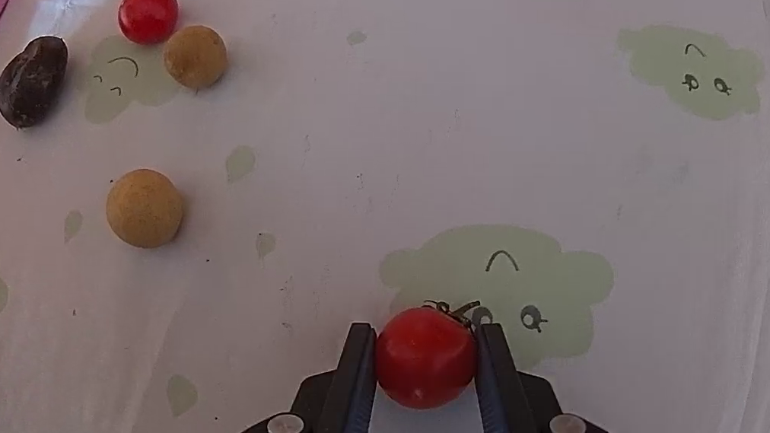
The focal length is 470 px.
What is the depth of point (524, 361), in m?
0.13
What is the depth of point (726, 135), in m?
0.14
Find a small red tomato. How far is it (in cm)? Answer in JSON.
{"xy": [425, 359], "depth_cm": 10.8}
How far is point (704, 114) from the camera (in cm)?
14.8
